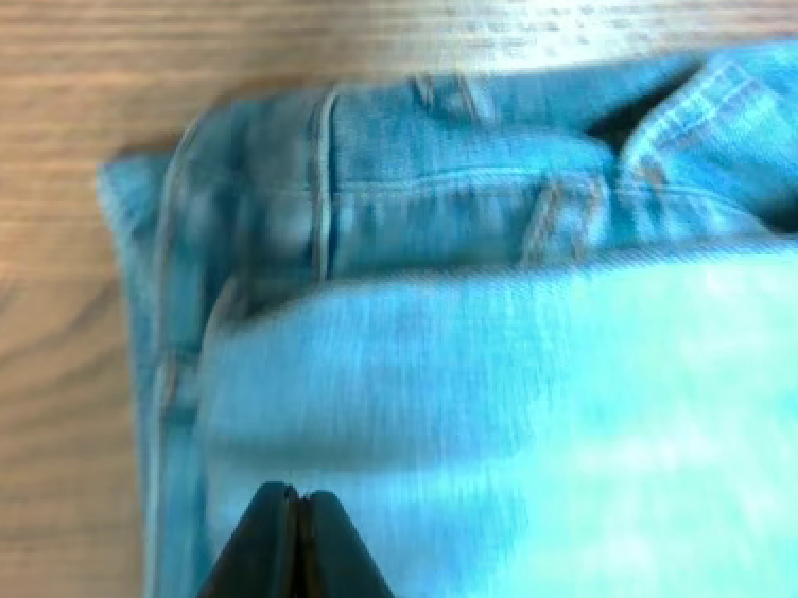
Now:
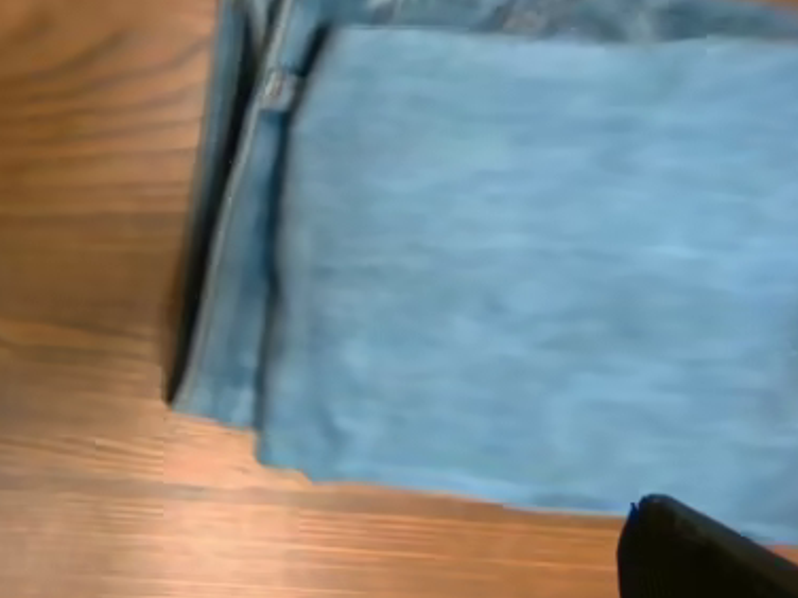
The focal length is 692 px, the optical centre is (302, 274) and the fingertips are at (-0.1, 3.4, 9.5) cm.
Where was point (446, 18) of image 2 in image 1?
[421, 238]
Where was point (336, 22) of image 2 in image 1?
[238, 276]
